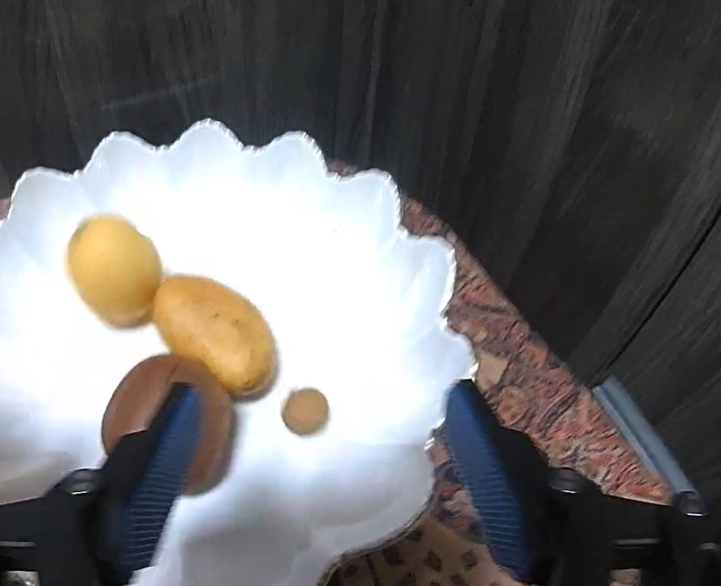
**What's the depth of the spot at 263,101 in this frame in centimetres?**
45.5 cm

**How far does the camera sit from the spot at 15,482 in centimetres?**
16.5 cm

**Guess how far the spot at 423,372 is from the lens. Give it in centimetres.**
20.2 cm

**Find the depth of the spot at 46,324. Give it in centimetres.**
23.1 cm

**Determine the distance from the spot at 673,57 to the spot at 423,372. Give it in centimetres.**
21.8 cm

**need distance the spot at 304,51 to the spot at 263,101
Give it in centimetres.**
6.9 cm

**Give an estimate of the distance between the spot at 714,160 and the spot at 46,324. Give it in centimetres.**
39.1 cm

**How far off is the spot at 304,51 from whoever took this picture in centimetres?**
43.3 cm

